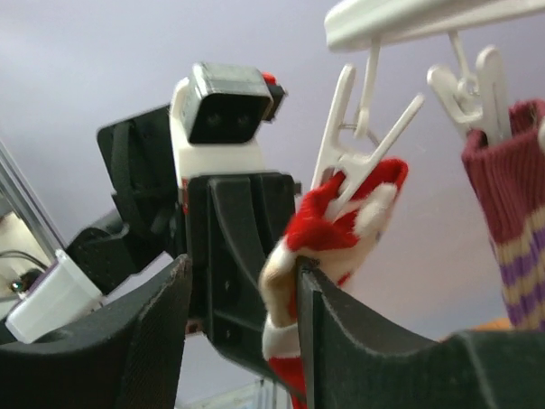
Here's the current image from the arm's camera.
The separation between the fingertips and the white cuff at (281, 338) measures 1.8in.
